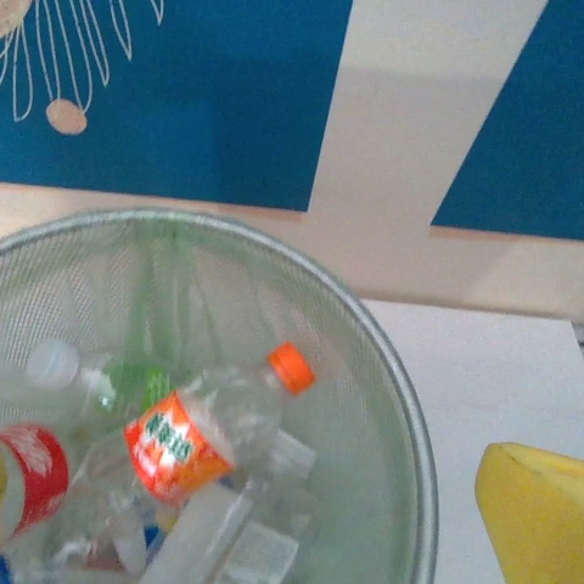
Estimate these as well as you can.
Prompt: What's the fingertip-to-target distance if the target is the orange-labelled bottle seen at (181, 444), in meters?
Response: 0.177 meters

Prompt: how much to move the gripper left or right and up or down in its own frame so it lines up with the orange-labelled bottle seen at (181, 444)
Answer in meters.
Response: left: 0.031 meters, down: 0.120 meters

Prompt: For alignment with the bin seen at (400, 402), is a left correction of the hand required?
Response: no

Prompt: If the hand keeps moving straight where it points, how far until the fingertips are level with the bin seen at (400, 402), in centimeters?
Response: 9.9 centimeters

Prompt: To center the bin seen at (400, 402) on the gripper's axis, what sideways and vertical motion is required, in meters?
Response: right: 0.072 meters, down: 0.066 meters

